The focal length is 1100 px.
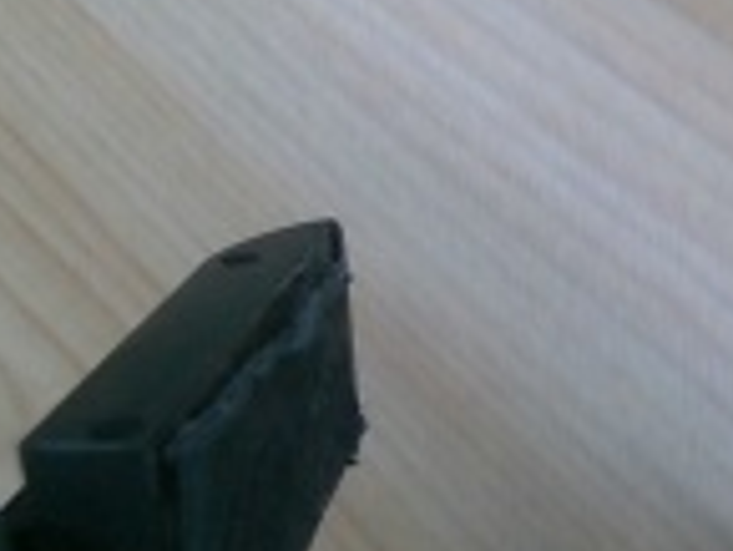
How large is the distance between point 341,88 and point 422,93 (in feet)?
0.04

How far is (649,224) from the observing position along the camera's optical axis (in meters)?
0.14

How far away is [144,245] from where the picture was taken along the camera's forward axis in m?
0.14

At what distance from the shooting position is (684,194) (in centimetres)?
14.4

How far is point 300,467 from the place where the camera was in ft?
0.29

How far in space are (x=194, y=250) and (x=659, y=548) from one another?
2.60 inches

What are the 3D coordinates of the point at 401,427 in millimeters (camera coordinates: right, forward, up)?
(5, 134, -18)

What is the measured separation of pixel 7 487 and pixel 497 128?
0.07 meters

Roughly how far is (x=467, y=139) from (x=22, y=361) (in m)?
0.06

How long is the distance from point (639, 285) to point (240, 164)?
0.05 meters

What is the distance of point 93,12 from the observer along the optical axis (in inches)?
6.04

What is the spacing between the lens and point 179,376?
7.6cm

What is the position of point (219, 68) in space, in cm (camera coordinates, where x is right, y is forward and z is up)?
(-1.8, 15.1, 2.7)

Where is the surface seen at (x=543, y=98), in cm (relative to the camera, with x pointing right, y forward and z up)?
(2.4, 15.0, 2.4)

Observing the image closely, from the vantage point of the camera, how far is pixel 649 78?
0.15 meters

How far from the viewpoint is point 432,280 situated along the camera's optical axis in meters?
0.14

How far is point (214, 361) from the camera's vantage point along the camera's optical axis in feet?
0.26
